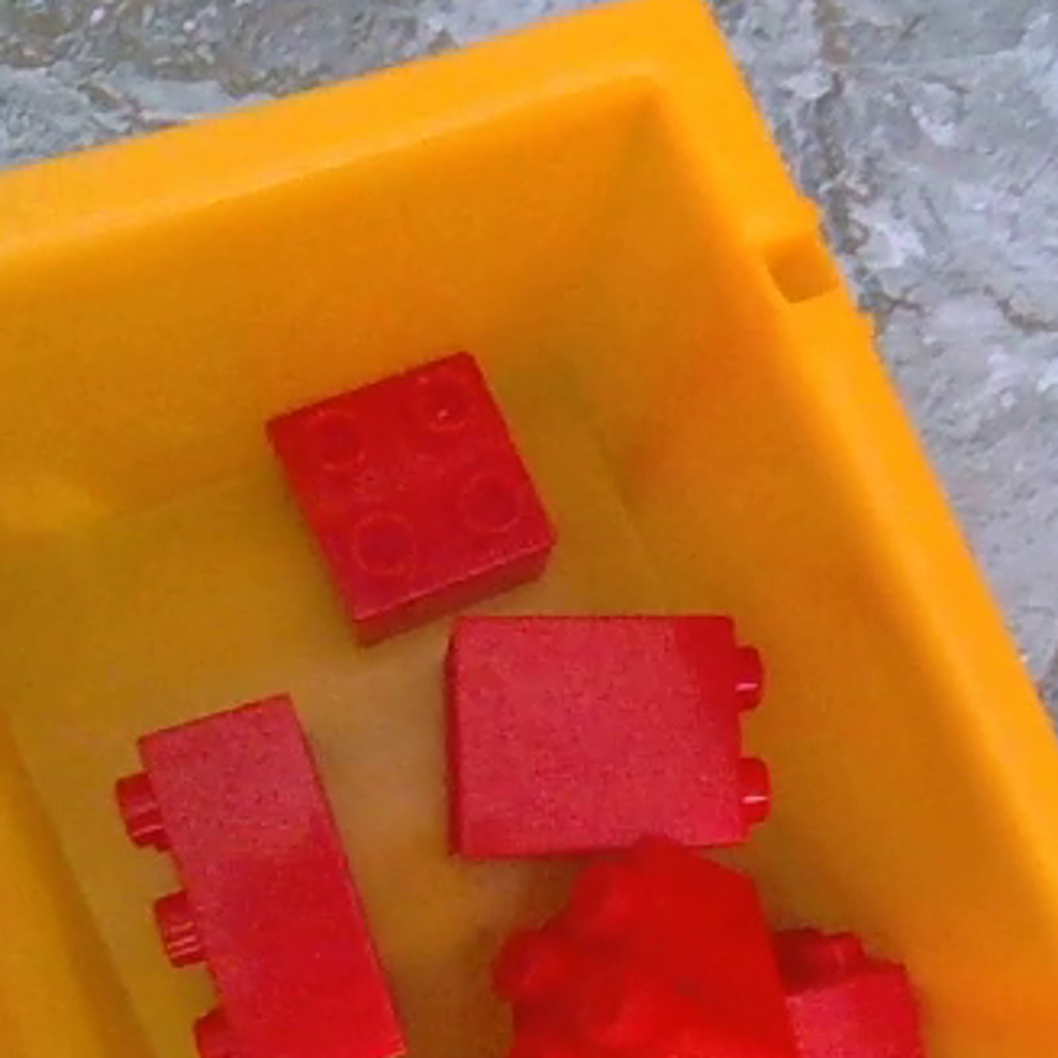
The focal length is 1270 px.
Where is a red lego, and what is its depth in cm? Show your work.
Pixel: (227, 795)
Edges: (163, 935), (350, 872)
Size in pixels = sqrt((350 - 163)^2 + (935 - 872)^2) = 197 px
Real size ≈ 2.4 cm
Depth = focal length * real size / size in pixels = 1270 * 2.4 / 197 = 15.5 cm
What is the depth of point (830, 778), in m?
0.173
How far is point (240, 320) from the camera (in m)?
0.146
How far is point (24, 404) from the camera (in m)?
0.143
